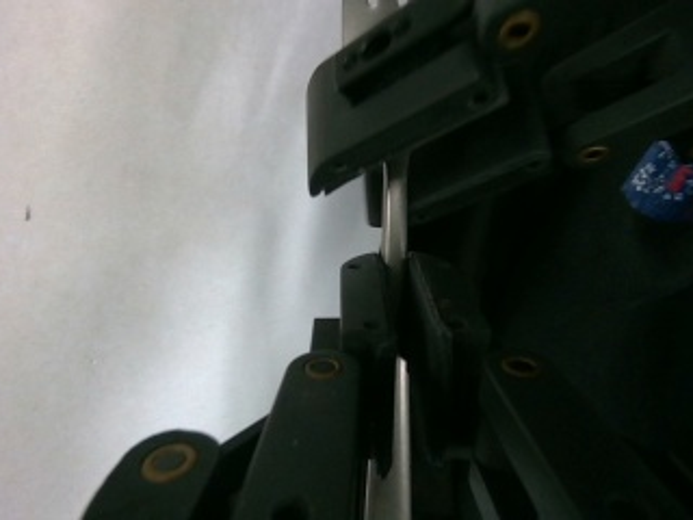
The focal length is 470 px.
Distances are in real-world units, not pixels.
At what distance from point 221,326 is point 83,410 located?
4.7 cm

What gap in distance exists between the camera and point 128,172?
13.6 cm

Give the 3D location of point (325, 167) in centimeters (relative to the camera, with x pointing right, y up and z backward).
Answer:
(-0.4, 1.6, -8.1)

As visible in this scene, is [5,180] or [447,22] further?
[5,180]

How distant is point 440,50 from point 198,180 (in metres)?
0.09

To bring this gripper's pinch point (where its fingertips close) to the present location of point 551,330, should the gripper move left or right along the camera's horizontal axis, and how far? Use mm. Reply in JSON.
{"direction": "right", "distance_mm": 85}

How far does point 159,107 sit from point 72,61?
0.02 meters

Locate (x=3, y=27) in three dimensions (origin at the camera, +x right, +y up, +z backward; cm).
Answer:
(-8.8, 6.0, -12.2)

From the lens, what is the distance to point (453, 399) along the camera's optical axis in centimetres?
6.8

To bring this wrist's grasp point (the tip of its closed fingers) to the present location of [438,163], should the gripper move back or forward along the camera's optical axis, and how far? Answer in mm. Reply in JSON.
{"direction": "back", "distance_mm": 19}

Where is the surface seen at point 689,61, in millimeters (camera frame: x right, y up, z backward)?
(62, 36, -84)

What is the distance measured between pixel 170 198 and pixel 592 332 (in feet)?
0.62

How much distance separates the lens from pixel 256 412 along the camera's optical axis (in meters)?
0.16

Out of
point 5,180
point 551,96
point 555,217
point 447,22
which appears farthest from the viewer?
point 555,217

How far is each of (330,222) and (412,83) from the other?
0.09m

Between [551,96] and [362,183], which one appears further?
[362,183]

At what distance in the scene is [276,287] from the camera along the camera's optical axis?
0.503ft

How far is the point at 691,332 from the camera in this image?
202 millimetres

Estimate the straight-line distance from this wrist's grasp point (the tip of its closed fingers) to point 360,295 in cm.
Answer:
3.6

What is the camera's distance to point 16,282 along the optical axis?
0.432 ft

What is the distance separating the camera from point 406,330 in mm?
90

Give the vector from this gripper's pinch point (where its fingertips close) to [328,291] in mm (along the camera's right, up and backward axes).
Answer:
(-18, -3, -45)

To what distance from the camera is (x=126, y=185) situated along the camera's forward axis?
5.35 inches

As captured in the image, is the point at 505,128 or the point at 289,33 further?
the point at 289,33

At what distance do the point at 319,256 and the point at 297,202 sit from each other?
0.02 m

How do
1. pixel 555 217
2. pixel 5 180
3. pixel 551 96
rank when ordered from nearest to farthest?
pixel 551 96 → pixel 5 180 → pixel 555 217

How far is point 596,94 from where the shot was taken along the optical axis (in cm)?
9.4
